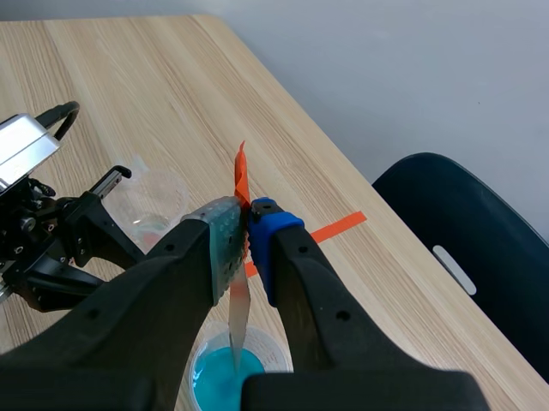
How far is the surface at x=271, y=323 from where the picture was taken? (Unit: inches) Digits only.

17.0

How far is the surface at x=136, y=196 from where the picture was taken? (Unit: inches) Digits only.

19.3

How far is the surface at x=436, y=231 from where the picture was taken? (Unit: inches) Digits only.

24.8

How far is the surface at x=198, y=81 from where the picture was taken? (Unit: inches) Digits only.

26.9

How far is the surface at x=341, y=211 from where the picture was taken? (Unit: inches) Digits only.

22.6

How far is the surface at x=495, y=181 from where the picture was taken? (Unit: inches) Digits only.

50.6

